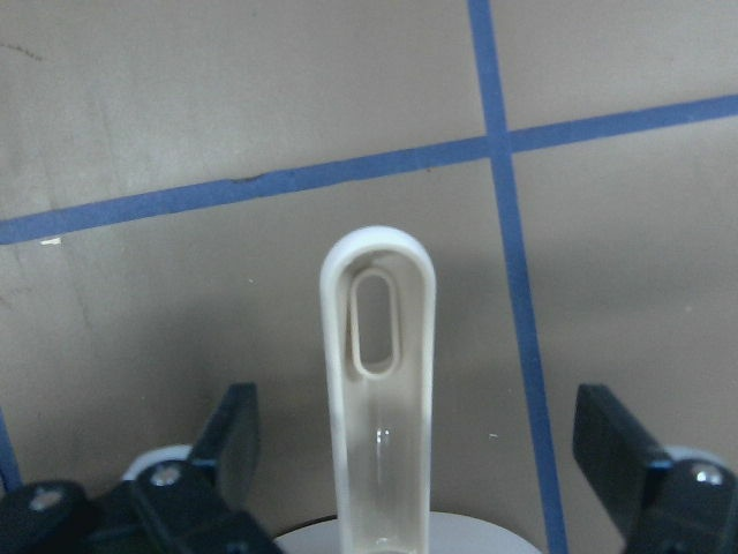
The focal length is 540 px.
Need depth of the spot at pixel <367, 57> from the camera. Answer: Approximately 8.9 inches.
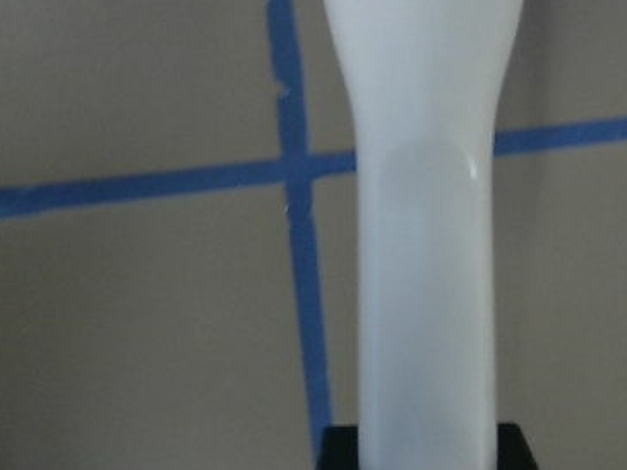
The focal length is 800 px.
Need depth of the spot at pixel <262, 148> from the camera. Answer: Approximately 10.6 inches.
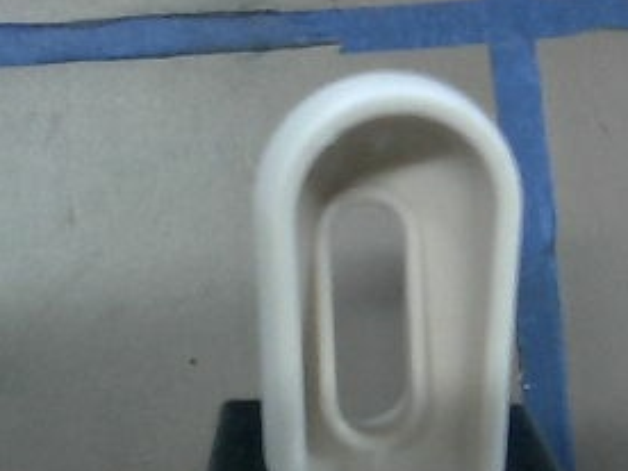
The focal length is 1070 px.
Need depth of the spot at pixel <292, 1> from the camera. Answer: Approximately 9.0 inches.
